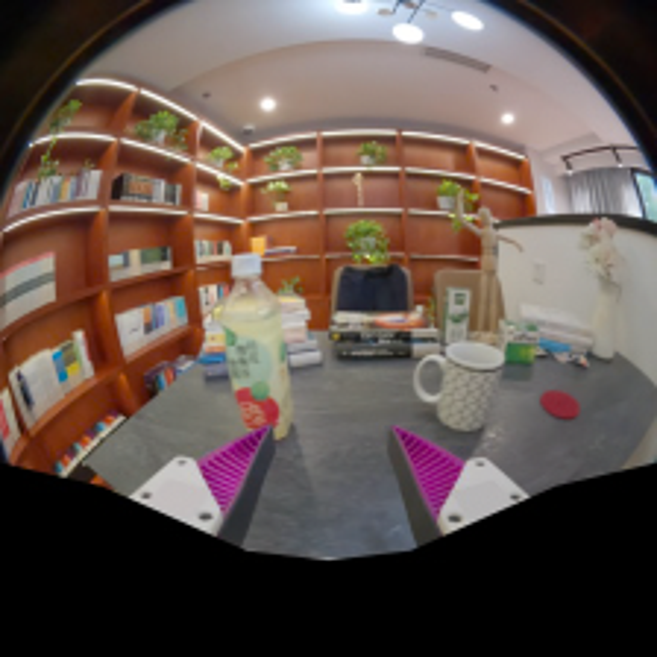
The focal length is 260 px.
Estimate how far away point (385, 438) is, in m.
0.28
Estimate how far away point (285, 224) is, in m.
2.51
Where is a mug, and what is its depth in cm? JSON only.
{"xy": [461, 385], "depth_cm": 25.9}
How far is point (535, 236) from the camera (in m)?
0.83
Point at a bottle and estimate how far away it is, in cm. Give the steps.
Position in the image: (256, 353)
Opposite edges: (225, 350), (283, 341)
Apparent span = √((283 − 225)² + (350 − 341)²) = 59 px
True span ≈ 6.1 cm
Distance from the camera = focal length × true span ÷ apparent span = 260 × 6.1 ÷ 59 = 26.9 cm
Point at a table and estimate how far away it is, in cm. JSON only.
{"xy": [338, 441], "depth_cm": 28.0}
